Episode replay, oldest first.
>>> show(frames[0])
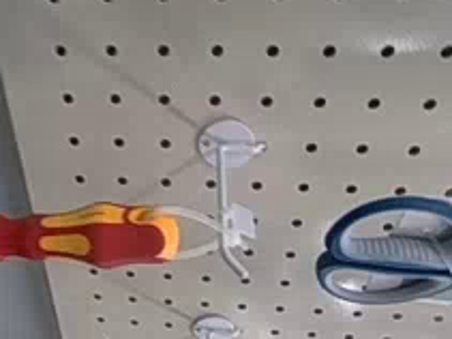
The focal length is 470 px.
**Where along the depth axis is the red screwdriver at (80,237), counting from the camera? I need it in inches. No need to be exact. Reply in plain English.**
Along the camera's viewing axis, the red screwdriver at (80,237) is 8 inches out.

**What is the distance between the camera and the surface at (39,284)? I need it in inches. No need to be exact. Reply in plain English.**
The surface at (39,284) lies at roughly 16 inches from the camera.

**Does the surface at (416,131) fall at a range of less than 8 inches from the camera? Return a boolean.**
False

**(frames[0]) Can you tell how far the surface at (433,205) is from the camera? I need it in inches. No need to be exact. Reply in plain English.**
Measured from the camera, the surface at (433,205) is 8 inches away.

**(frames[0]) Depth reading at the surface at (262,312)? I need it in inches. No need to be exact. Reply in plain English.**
The scene depth at the surface at (262,312) is 15 inches.

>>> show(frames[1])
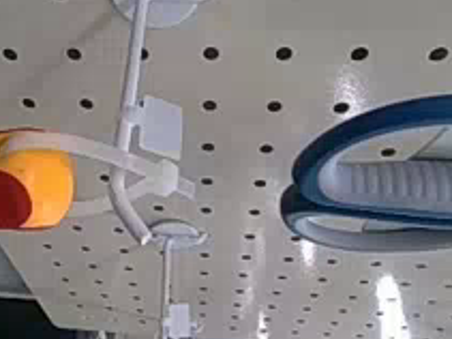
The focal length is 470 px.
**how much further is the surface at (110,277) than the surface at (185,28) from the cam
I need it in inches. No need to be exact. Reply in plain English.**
The extra depth of the surface at (110,277) over the surface at (185,28) is 7 inches.

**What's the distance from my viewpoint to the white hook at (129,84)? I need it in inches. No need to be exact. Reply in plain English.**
In this image, the depth of the white hook at (129,84) is roughly 5 inches.

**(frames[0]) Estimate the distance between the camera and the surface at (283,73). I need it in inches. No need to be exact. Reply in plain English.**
The camera sees the surface at (283,73) at a depth of 10 inches.

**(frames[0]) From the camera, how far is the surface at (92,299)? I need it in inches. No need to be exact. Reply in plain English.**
The picture puts the surface at (92,299) at a depth of 14 inches.

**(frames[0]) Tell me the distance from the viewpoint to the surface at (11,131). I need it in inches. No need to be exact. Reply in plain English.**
The distance between the lens and the surface at (11,131) is 12 inches.

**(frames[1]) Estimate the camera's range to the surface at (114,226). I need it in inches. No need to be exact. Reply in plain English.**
From where the picture was taken, the surface at (114,226) is about 12 inches away.

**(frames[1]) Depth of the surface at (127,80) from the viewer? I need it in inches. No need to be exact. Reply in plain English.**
The z-distance from the camera to the surface at (127,80) is 5 inches.

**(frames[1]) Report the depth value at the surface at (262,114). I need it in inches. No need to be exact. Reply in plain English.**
Along the camera's viewing axis, the surface at (262,114) is 9 inches out.

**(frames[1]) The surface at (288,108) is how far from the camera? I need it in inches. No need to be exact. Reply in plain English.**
Measured from the camera, the surface at (288,108) is 9 inches away.

